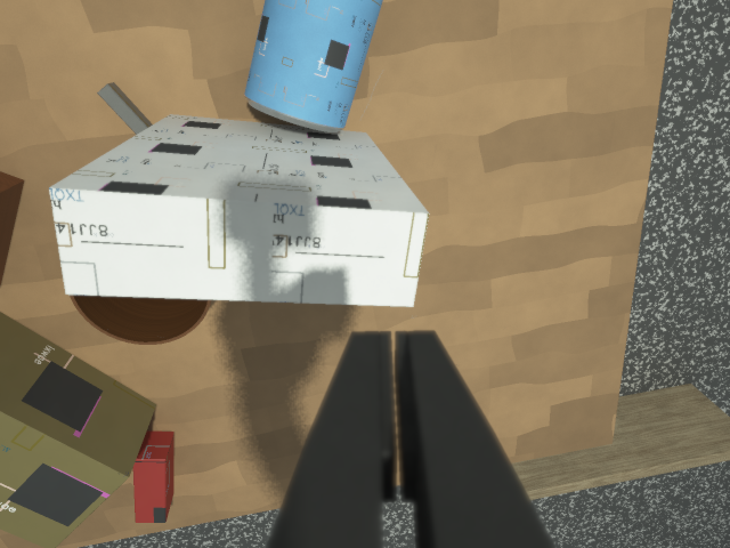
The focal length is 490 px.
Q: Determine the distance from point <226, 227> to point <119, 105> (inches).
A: 8.7 inches
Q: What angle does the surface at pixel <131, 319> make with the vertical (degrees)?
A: 2°
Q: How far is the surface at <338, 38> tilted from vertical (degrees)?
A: 70°
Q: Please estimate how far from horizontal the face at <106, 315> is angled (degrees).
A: 88°
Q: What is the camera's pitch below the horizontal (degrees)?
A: 64°
